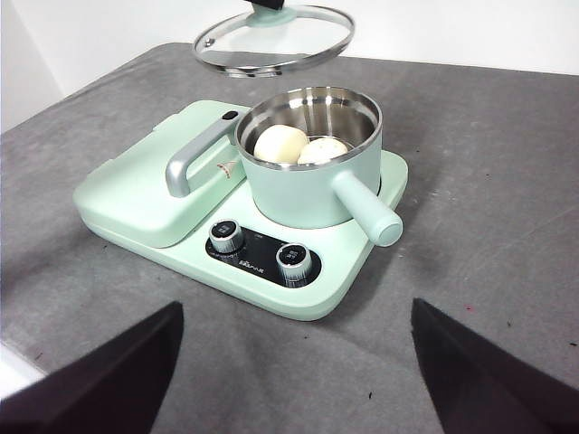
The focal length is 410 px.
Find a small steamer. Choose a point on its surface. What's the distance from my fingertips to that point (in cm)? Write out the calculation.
Where the fingertips would meet: pixel (300, 313), depth ≈ 12.3 cm
Small steamer: pixel (308, 193), depth ≈ 40.0 cm
Ahead = object depth - fingertip depth = 40.0 - 12.3 = 27.7 cm
Right of the fingertips ≈ 1.1 cm
Down from the fingertips ≈ -5.1 cm
Distance = √(ahead² + right² + down²) = √(27.7² + 1.1² + (-5.1)²) = 28.2 cm
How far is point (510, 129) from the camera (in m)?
0.60
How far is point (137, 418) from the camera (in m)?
0.10
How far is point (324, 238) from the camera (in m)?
0.42
